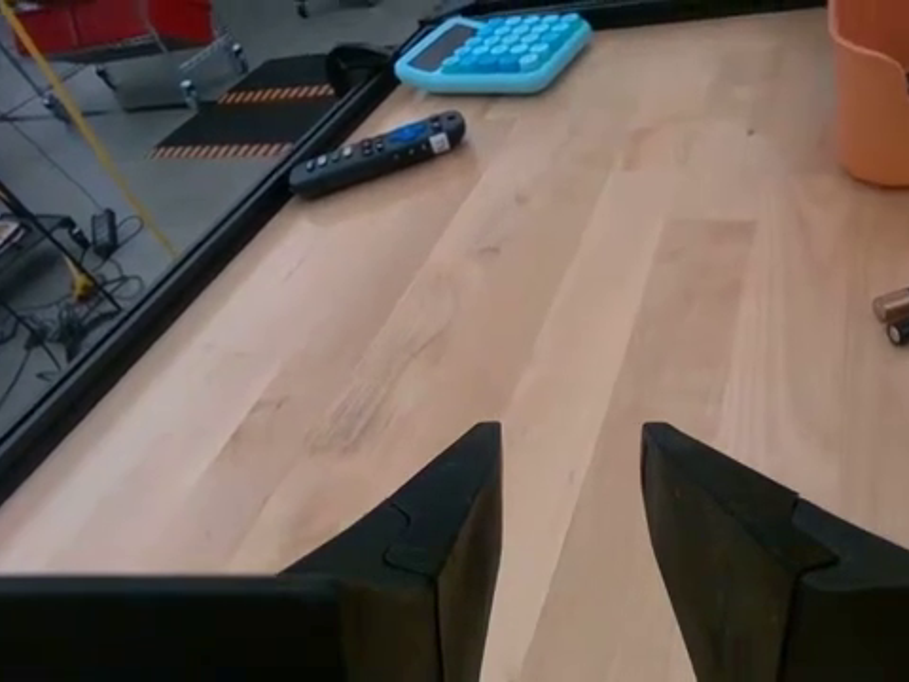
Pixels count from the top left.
Operator: Which side, left or right, should the arm veer to deliberately nudge the small dark battery at (894, 304)?
Robot: Right
Operator: To grab the small dark battery at (894, 304), should the gripper head right or left in the camera's view?
Robot: Right
